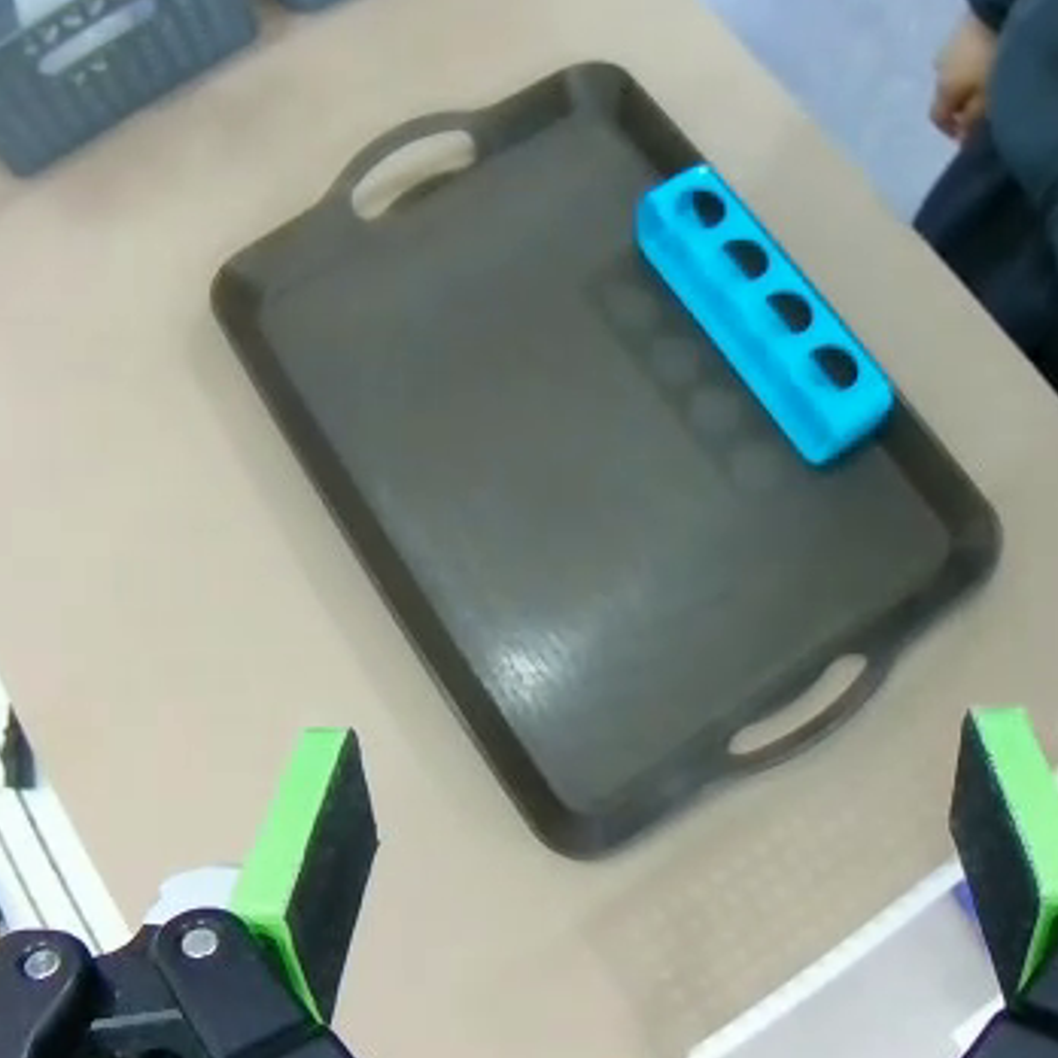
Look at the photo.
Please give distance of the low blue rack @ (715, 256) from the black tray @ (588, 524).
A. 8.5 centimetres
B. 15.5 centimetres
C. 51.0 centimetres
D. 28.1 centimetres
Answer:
B
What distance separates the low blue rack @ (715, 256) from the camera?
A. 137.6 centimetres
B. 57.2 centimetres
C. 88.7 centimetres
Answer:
B
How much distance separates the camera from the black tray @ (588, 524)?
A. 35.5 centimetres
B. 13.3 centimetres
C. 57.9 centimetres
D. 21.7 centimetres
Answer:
C
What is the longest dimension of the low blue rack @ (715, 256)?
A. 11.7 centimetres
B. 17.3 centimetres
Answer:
B
